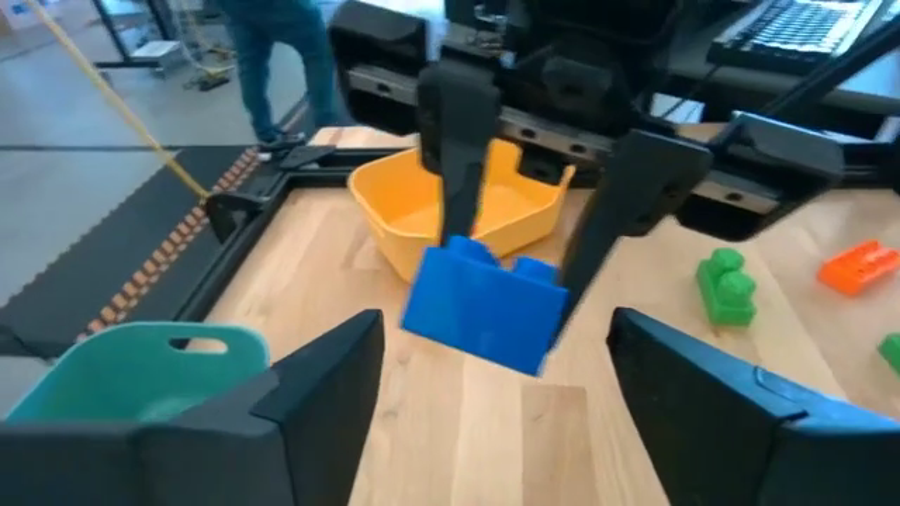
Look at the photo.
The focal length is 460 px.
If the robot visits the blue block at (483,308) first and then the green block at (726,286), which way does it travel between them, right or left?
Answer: Right
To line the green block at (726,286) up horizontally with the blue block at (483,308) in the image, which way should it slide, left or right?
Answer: Left
